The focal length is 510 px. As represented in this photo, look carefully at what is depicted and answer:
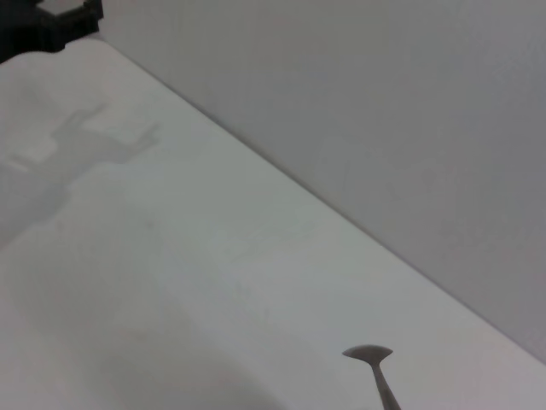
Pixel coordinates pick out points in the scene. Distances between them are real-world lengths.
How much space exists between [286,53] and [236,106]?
0.372ft

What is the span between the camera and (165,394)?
385 millimetres

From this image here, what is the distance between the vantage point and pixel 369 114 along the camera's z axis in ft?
1.49

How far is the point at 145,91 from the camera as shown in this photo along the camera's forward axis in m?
0.66

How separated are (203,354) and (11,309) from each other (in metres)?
0.15

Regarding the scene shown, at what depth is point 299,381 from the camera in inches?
16.25

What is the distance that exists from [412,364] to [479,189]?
159 millimetres

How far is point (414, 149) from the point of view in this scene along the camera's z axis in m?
0.44

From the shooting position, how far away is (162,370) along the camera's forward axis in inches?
15.64

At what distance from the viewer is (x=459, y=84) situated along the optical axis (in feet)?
1.25

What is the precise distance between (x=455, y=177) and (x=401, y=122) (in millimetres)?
63

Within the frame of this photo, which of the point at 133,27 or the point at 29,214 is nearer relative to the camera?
the point at 29,214

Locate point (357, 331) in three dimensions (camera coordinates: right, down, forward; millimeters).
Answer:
(69, 111, 458)

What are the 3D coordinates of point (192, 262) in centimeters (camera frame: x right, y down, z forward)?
(-8.0, 5.2, 47.7)

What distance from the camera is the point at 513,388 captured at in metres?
0.45

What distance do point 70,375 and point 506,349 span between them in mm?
372

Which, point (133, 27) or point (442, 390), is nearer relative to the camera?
point (442, 390)

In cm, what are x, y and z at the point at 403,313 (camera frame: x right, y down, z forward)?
(11.7, 10.0, 48.3)

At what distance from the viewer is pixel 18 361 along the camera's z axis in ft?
1.25

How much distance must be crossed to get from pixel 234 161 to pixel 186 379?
0.27 meters
